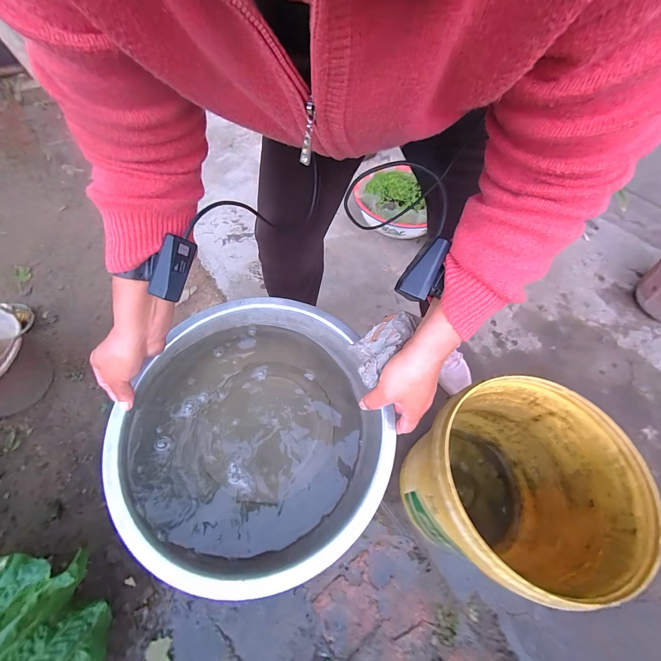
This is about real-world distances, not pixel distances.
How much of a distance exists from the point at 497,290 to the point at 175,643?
92.2 centimetres

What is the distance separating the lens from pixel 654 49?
5.94 inches

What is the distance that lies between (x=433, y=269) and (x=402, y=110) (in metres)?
0.155

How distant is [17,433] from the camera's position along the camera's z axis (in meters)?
0.845

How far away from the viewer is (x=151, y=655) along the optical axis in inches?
24.55

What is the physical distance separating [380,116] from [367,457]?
0.393 metres

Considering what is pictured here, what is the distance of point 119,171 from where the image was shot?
291 mm

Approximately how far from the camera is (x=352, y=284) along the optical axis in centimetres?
109.9

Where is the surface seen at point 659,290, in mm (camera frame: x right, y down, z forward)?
(1094, -133, 997)

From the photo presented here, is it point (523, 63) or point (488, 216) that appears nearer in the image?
point (523, 63)

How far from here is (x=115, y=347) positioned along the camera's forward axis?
13.66 inches

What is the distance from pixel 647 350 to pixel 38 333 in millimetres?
2056

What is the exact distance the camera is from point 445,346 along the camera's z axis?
310mm

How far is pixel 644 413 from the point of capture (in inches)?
35.59

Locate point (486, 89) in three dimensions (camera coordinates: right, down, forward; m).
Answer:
(0.086, -0.133, 0.165)

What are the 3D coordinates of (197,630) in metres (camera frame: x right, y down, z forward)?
(-0.285, 0.642, 0.641)

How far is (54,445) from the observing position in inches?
32.95

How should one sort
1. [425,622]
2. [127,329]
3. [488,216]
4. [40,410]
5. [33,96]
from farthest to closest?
1. [33,96]
2. [40,410]
3. [425,622]
4. [127,329]
5. [488,216]

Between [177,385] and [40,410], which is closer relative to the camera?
[177,385]

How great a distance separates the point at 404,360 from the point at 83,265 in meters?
1.392

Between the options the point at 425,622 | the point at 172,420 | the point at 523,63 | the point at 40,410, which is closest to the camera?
the point at 523,63

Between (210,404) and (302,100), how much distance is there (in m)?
0.382

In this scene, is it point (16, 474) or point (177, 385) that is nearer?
point (177, 385)
